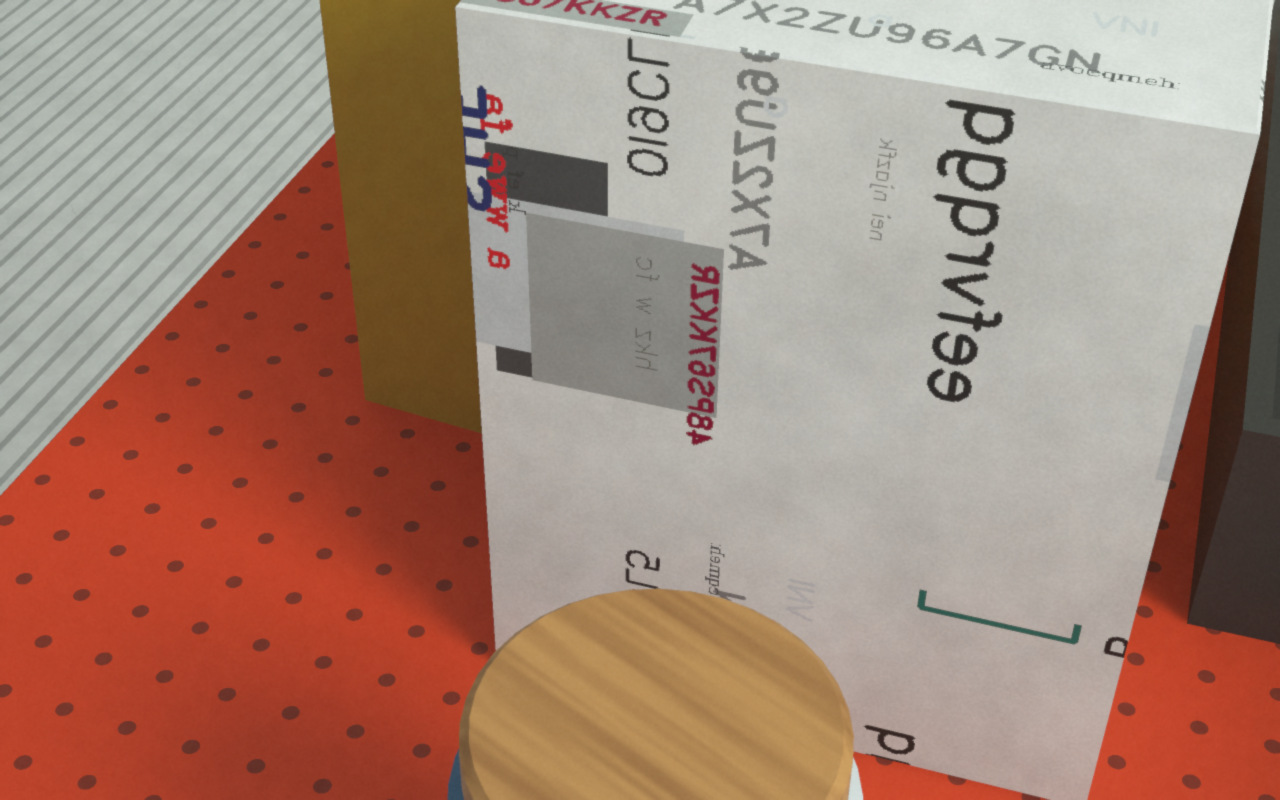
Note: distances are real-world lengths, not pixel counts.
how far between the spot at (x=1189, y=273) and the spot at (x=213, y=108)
2273 mm.

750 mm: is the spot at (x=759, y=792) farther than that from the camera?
No.

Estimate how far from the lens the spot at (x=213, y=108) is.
2503 mm.

